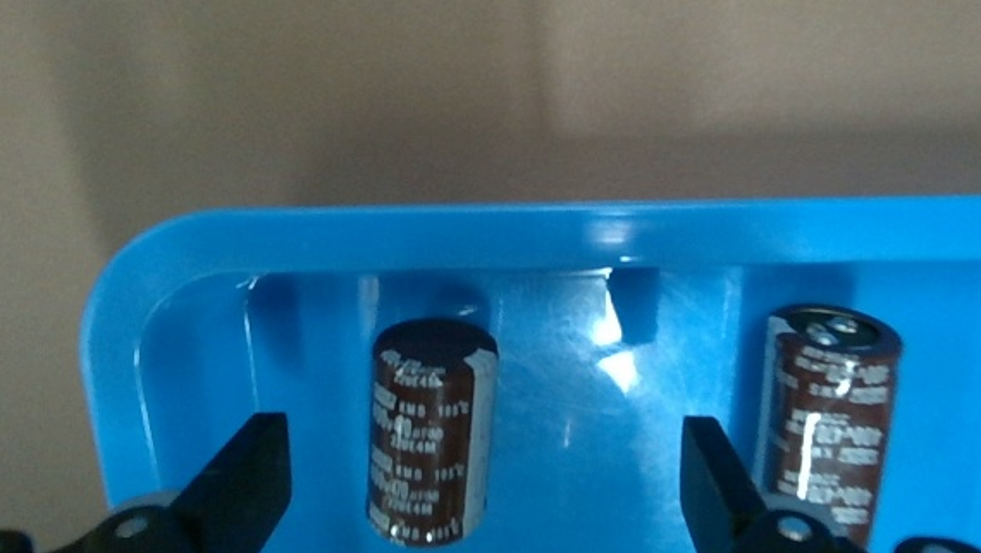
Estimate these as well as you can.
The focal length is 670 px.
camera frame: the location of the capacitor at [436, 366] relative to the blue tray at [229, 314], as left/right, up/down, forward/back distances? (in cm)
right: 5.2 centimeters, down: 0.9 centimeters, back: 1.3 centimeters

Is the capacitor wider than a width of 5 centimeters? Write 1 for yes and 0 for no.
0

